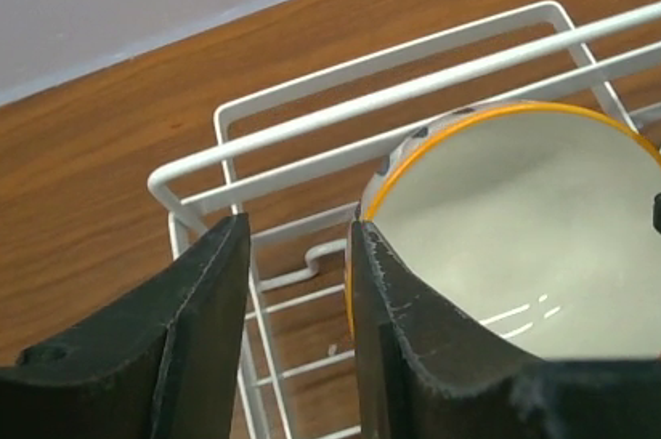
- The dish rack at (591, 74) left of gripper?
= no
- Based on the image, should the gripper go left or right to retreat from the white bowl at (517, 205)?
= left
- If the gripper travels 7 centimetres the way it's pointing, do its fingertips pass the point level with the white bowl at (517, 205)?
= yes
- Is the gripper's fingertip position past the dish rack at (591, 74) after moving 6.2 centimetres forward?
= no
